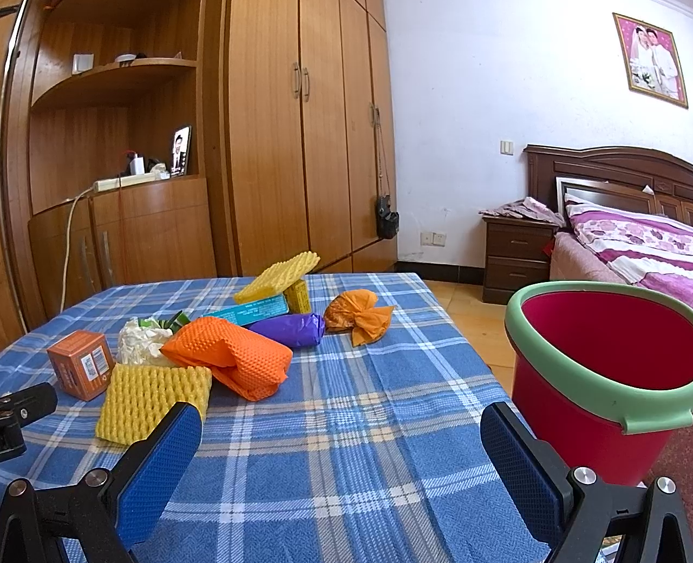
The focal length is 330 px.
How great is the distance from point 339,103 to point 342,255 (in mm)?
739

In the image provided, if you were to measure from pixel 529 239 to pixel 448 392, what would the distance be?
5.880 ft

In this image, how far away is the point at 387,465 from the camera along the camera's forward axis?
0.16 m

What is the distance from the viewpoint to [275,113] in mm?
1019

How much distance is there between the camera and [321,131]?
130.2cm

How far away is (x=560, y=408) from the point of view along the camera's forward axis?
0.22 metres

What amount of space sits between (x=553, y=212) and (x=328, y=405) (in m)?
2.04

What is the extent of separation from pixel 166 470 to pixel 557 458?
11.0 centimetres

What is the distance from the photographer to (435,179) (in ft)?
7.11

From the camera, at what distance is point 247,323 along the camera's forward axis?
0.31 m

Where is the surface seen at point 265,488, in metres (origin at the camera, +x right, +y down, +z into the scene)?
(-0.042, 0.105, 0.144)

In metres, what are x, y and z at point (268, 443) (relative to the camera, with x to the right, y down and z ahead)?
(-0.047, 0.096, 0.179)

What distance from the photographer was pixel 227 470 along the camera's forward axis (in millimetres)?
155

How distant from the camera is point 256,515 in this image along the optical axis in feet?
0.42

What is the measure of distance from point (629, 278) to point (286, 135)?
1235 millimetres

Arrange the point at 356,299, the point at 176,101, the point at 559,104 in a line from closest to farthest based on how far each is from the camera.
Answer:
the point at 356,299 < the point at 176,101 < the point at 559,104

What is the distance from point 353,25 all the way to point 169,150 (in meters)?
1.30

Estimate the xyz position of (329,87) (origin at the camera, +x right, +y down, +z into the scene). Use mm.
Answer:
(-71, -871, 1321)

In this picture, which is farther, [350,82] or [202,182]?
[350,82]

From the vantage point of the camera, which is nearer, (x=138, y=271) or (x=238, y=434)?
(x=238, y=434)

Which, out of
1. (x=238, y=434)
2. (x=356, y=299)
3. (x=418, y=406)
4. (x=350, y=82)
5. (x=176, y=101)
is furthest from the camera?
(x=350, y=82)

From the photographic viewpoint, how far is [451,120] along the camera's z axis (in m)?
2.00
